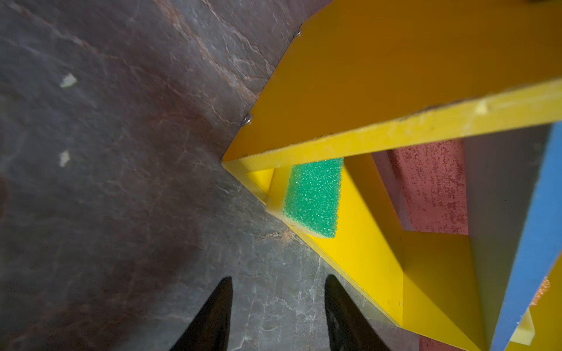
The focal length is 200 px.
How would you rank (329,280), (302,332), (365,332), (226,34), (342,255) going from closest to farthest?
(365,332), (329,280), (226,34), (302,332), (342,255)

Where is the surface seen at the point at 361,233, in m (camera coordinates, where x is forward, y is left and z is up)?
(0.274, -0.115, -0.077)

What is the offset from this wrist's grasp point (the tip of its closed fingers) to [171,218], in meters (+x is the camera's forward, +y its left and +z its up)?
(0.007, 0.056, 0.029)

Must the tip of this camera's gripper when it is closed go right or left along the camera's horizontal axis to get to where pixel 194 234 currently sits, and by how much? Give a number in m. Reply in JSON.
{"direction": "left", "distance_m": 0.047}

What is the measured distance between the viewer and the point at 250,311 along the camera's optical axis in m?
0.135

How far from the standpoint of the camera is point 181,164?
10.9 centimetres

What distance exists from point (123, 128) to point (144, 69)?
0.031 metres

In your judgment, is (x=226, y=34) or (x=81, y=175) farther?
(x=226, y=34)

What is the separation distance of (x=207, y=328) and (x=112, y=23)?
0.127 m

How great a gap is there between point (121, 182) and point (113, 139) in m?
0.018

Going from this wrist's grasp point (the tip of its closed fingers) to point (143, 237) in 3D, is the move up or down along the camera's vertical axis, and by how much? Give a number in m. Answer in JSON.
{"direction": "up", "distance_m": 0.022}

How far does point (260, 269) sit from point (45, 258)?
0.108 m

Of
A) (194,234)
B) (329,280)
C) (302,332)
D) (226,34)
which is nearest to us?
(329,280)

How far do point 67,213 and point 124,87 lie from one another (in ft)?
0.182

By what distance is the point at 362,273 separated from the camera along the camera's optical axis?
0.860 ft

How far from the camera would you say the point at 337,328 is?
0.078m

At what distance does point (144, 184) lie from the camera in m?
0.095

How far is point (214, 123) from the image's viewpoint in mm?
127

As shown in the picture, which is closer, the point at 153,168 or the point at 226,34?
the point at 153,168

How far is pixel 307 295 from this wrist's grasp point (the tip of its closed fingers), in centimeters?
11.0

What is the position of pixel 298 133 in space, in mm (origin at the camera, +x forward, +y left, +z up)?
(92, -9, 18)

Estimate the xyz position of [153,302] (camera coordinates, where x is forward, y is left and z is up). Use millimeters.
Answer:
(93, 59, -57)

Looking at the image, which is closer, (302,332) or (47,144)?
(47,144)

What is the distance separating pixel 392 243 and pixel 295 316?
1.024 ft

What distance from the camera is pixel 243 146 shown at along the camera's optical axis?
0.391 ft

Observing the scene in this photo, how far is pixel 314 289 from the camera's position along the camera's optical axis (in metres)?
0.196

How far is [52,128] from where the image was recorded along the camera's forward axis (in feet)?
0.243
